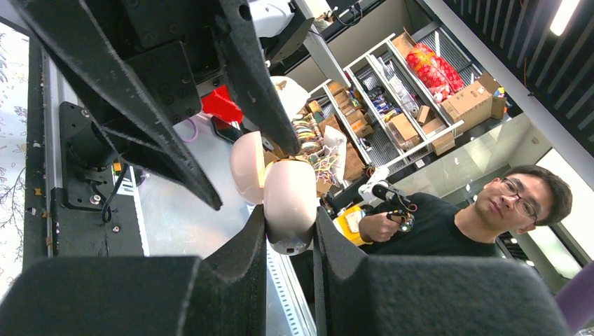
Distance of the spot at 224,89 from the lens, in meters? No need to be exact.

Around 0.92 m.

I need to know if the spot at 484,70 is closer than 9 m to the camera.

Yep.

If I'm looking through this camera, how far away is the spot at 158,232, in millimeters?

Roughly 523 mm.

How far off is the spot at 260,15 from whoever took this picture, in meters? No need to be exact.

It's 0.36 m away.

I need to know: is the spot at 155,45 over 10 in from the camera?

Nope.

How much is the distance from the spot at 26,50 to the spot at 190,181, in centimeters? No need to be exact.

Straight line: 57 cm.

